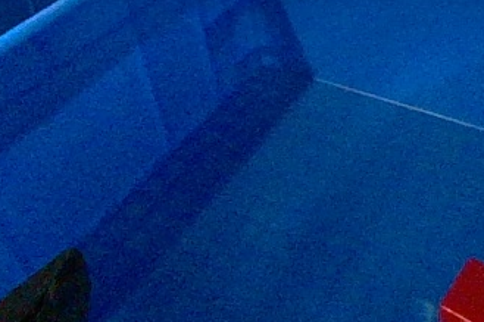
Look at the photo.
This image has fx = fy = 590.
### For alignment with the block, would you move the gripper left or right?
right

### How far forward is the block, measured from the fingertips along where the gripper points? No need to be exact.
Close to 13 centimetres.

